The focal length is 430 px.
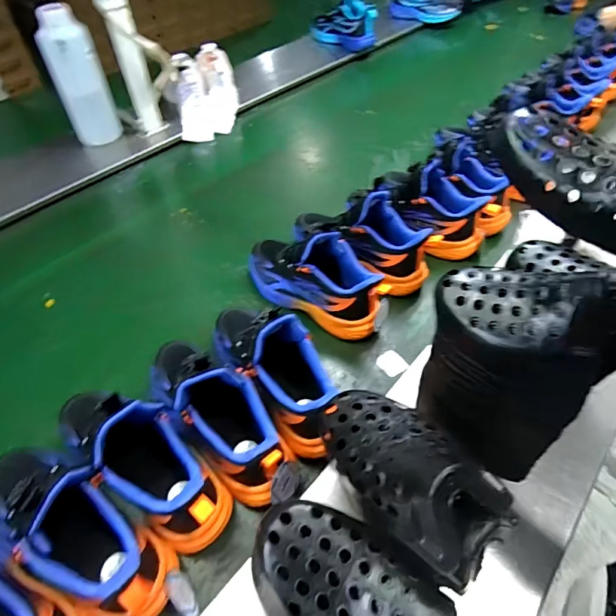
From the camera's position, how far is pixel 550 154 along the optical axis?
0.289 meters

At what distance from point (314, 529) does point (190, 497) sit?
0.444 feet

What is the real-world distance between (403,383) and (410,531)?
11.88 inches

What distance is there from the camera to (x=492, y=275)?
38.1cm

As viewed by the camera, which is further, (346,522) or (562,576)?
(562,576)

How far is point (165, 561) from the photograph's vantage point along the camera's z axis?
1.357 feet

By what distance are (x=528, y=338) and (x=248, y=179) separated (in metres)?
1.020

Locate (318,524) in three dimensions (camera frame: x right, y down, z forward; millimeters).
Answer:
(7, 159, 313)

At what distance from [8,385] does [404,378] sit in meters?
0.621

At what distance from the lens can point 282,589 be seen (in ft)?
0.986

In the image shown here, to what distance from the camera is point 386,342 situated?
25.04 inches

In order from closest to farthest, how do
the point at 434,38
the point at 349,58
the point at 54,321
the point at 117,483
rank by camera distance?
the point at 117,483 < the point at 54,321 < the point at 349,58 < the point at 434,38

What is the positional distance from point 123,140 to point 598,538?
126.4 cm

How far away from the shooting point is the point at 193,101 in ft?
3.397

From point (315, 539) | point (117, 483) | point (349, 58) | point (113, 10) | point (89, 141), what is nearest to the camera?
point (315, 539)

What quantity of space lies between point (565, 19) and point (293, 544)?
2403 mm

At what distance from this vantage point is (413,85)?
144.7 centimetres

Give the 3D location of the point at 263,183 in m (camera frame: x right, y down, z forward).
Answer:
(-0.128, -0.361, 1.235)

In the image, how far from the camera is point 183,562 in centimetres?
44.7

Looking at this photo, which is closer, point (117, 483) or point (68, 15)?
point (117, 483)

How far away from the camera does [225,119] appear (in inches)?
43.03

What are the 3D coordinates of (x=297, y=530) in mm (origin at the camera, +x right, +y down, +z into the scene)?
(-7, 163, 312)

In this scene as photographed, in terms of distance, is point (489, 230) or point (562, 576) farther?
point (489, 230)
